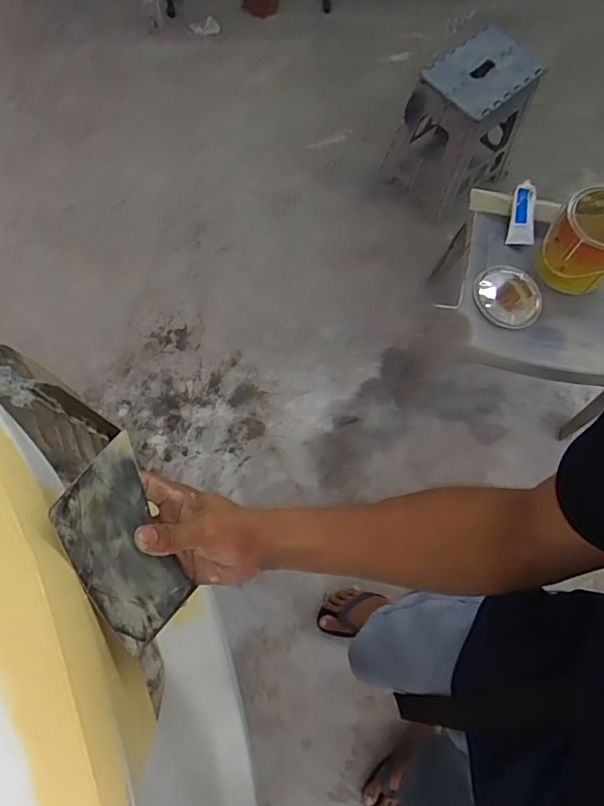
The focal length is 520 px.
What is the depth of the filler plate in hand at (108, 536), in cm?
37.2
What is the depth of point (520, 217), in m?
1.14
